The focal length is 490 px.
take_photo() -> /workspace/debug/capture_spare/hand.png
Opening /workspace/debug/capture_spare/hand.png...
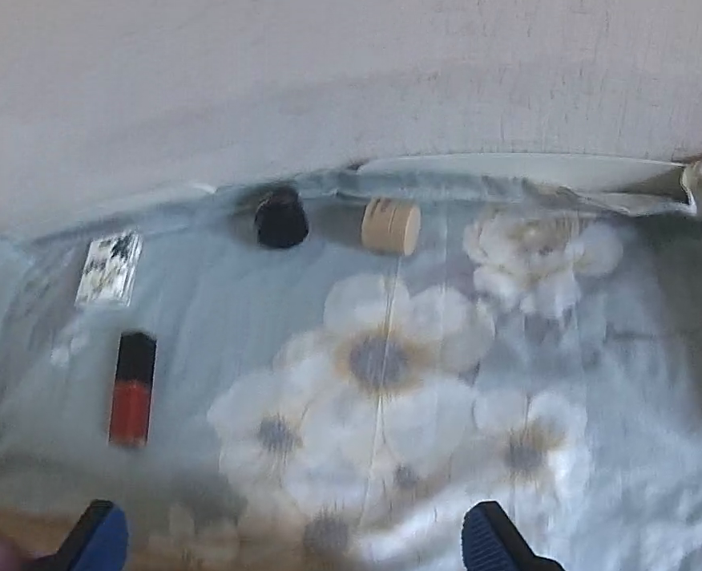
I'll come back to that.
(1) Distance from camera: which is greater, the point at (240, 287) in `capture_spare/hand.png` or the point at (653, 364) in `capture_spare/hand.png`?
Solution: point at (240, 287) in `capture_spare/hand.png`
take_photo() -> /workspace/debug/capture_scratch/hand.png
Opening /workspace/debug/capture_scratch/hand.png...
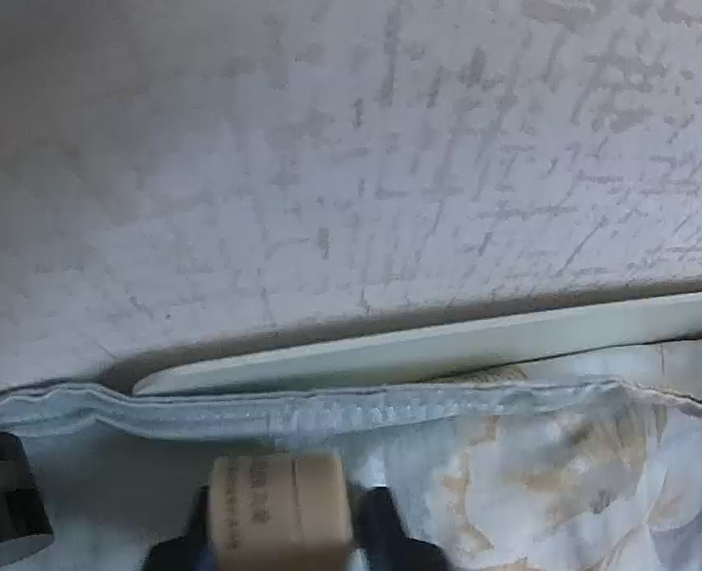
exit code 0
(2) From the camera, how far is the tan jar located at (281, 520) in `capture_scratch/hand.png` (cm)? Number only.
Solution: 9.5
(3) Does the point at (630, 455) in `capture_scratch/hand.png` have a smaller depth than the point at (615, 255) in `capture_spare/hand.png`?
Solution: yes
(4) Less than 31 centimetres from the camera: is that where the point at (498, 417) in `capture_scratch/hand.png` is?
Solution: yes
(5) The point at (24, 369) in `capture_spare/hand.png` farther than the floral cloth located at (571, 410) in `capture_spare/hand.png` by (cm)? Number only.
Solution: 12.2
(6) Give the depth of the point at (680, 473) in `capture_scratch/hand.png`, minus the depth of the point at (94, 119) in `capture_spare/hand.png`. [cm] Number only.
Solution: -16.2
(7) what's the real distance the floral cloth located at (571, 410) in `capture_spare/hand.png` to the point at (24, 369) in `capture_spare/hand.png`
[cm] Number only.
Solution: 45.1
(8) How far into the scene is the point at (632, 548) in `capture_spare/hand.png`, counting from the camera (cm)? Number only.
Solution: 21.3
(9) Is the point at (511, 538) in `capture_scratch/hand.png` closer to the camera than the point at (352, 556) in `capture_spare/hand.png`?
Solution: yes
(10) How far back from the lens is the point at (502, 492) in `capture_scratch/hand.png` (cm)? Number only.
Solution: 13.5
